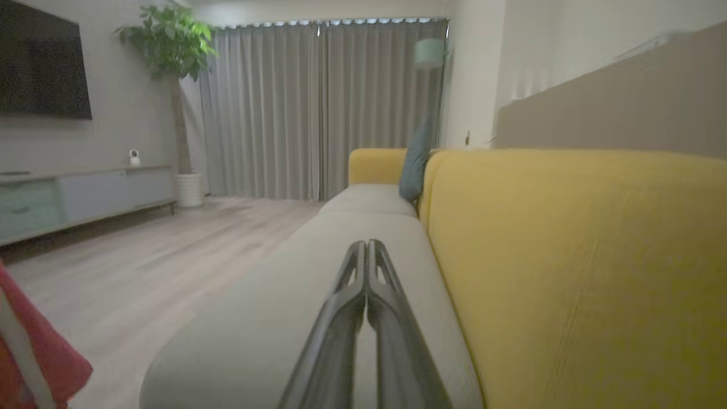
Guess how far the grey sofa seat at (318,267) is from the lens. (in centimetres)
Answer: That's 72 cm.
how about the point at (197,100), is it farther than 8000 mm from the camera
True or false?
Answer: false
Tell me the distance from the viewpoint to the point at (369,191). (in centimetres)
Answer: Approximately 205 cm.
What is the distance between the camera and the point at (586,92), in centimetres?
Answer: 74 cm from the camera.
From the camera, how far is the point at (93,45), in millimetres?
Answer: The depth is 2173 mm.
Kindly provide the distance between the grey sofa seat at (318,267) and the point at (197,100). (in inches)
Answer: 148 in or so.
